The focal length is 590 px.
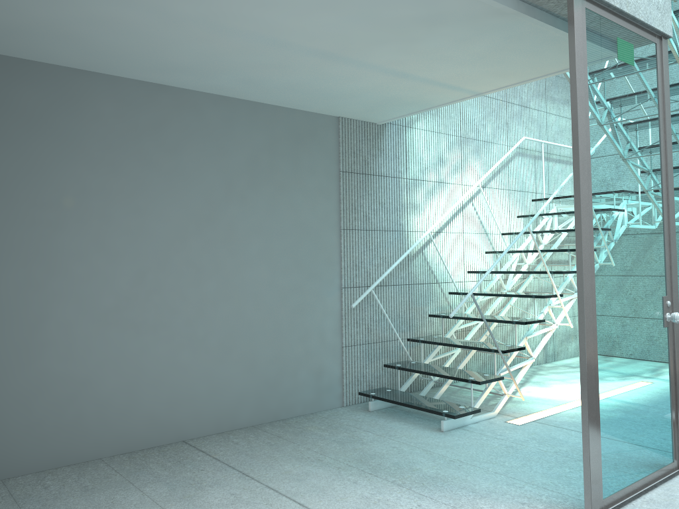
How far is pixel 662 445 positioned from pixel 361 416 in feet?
5.69

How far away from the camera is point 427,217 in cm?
461

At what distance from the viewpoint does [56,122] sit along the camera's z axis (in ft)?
9.68

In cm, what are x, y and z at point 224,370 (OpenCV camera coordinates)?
(-68, 81, 347)

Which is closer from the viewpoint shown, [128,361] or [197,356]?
[128,361]

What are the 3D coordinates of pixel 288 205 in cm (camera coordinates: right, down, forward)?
(-33, -19, 381)

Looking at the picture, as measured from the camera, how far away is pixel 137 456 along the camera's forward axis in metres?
3.02

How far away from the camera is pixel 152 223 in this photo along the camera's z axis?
3.24m

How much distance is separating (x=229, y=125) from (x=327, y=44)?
1048 mm

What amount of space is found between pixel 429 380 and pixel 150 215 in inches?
91.1

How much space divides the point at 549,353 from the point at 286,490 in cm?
379

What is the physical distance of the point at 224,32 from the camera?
2587mm

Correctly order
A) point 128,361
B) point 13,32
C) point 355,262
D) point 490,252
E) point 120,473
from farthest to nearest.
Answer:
point 490,252 > point 355,262 > point 128,361 > point 120,473 > point 13,32

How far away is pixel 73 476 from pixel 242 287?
1328 millimetres

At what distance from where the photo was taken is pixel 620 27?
2565mm

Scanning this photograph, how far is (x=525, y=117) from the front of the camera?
553cm

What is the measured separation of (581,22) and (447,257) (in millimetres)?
2624

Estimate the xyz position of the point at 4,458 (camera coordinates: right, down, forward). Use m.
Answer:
(-1.56, 1.05, 2.74)

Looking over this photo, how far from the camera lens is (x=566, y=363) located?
554 cm

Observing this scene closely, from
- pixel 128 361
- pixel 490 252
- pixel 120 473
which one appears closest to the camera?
pixel 120 473

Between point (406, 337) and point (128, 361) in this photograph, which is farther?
point (406, 337)

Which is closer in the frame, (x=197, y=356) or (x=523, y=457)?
(x=523, y=457)

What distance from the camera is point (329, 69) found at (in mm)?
3097
